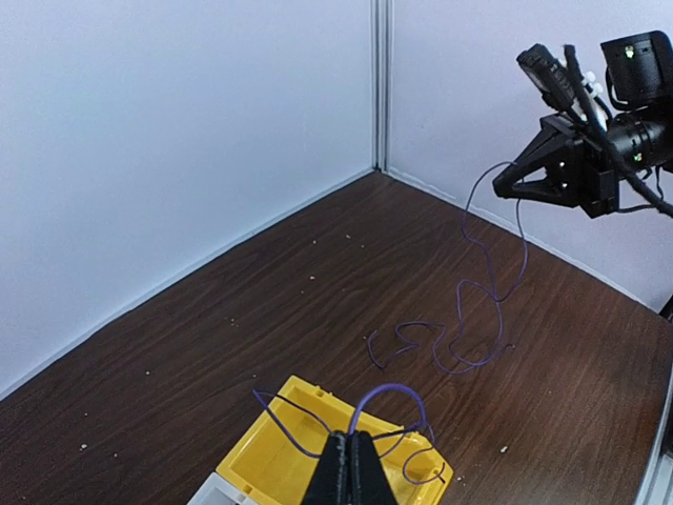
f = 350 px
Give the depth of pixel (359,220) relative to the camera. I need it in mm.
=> 647
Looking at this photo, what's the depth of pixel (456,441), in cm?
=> 34.0
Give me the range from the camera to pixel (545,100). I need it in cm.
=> 24.1
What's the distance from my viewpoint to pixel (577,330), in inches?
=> 17.0
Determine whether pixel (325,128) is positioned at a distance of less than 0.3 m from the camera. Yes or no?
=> no
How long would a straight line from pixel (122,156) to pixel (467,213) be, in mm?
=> 602
